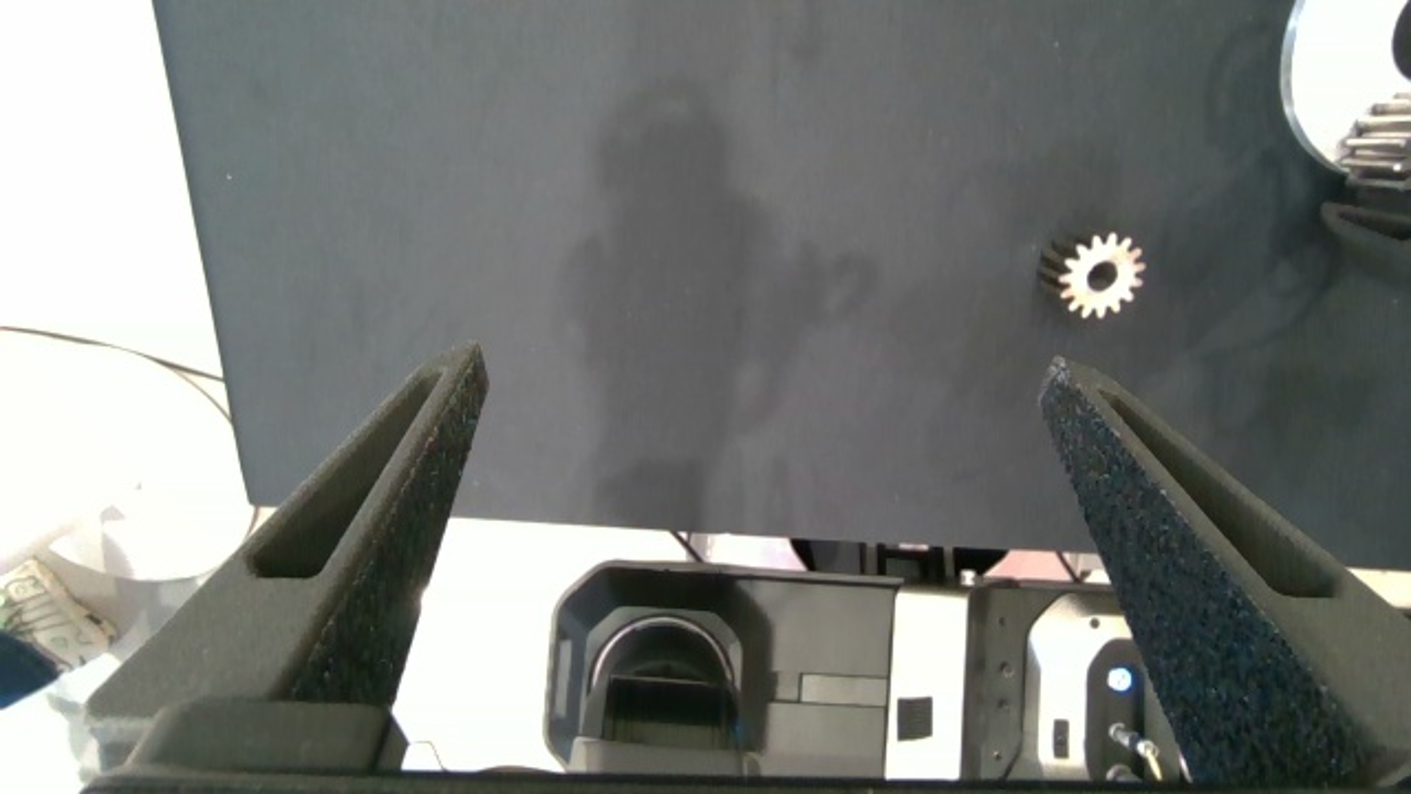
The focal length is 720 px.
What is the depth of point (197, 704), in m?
0.061
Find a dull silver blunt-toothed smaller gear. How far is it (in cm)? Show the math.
Pixel: (1090, 272)
Edges: (1089, 244), (1098, 316)
Apparent span = sqrt((1098 - 1089)**2 + (316 - 244)**2) = 73 px
Real span ~ 3.7 cm
Distance = focal length * real span / apparent span = 720 * 3.7 / 73 = 36.5 cm
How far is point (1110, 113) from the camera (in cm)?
34.5
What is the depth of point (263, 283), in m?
0.367
